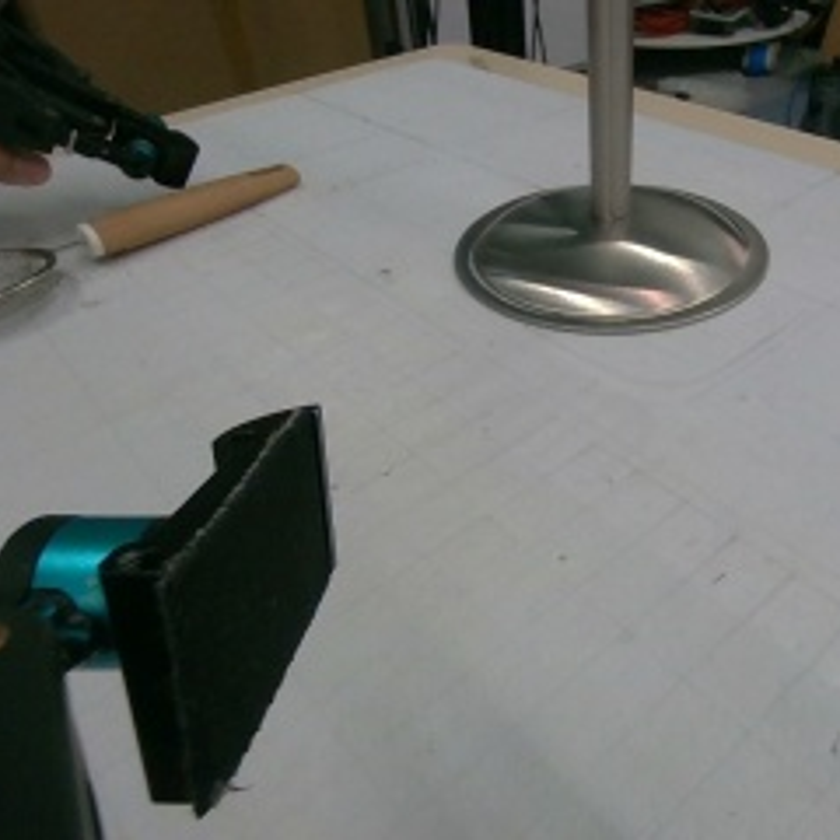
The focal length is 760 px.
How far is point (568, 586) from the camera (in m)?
0.212
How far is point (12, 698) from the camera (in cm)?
5.2
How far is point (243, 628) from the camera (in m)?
0.076
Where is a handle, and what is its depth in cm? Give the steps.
Pixel: (173, 215)
Edges: (88, 241), (295, 175)
Size in pixels = √((295 − 88)² + (241 − 175)²) = 217 px
Real size ≈ 11.8 cm
Depth = focal length × real size ÷ size in pixels = 760 × 11.8 ÷ 217 = 41.3 cm
